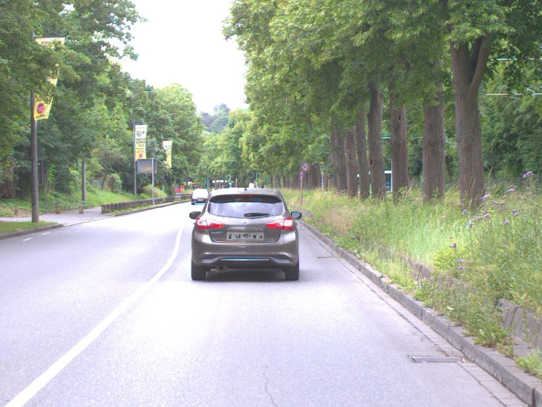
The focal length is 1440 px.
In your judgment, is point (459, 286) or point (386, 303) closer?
point (459, 286)

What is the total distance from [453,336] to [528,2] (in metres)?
15.1

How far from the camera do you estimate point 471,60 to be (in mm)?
30261

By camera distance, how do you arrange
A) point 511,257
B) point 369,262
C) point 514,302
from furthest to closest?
point 369,262 → point 511,257 → point 514,302

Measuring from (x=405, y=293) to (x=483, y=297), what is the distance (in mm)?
4920

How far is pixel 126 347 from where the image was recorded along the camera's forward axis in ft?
45.6

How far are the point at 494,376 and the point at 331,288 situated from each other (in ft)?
35.7

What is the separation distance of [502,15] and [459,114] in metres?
5.87

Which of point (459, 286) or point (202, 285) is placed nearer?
point (459, 286)

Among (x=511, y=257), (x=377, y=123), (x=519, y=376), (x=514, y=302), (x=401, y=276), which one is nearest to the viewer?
(x=519, y=376)

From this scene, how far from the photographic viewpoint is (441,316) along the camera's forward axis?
15.9 meters

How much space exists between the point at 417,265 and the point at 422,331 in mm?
6905

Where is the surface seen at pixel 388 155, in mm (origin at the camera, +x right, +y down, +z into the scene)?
(4382, -1766, 53850)

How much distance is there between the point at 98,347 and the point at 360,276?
1201 cm

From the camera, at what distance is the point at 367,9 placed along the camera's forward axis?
94.2 ft

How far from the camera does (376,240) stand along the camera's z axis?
3061 cm

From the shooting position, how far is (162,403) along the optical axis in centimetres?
1028

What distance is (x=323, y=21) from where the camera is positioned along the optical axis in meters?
34.3

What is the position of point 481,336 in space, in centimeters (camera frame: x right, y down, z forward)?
(195, 123, 1335)

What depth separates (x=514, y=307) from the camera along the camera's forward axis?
1371 cm

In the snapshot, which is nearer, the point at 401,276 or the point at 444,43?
the point at 401,276

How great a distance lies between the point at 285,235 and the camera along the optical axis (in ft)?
73.8

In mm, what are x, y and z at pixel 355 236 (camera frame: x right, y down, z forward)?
(2061, 781, 34963)
